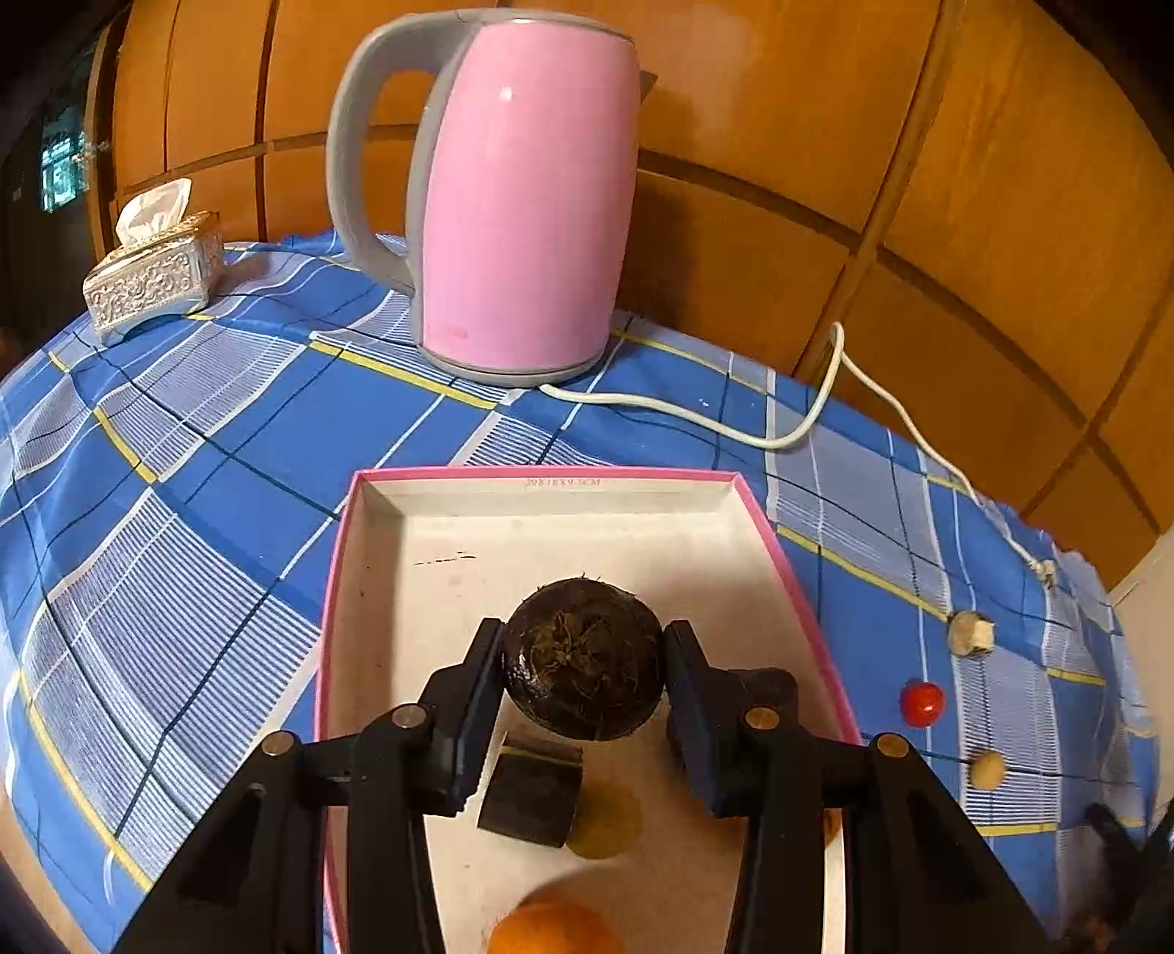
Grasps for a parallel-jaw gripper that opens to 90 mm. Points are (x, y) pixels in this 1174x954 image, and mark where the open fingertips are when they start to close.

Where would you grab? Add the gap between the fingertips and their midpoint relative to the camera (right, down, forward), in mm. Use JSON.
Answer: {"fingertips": [[460, 771], [599, 809]], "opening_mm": 49, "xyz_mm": [-18, 94, 129]}

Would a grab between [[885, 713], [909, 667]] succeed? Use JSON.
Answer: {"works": false, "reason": "slips"}

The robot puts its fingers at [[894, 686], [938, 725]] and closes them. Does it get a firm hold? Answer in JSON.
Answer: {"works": true}

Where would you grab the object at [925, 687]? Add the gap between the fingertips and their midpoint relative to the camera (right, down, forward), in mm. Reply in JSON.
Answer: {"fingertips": [[886, 687], [943, 729]], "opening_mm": 58, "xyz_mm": [186, 110, 184]}

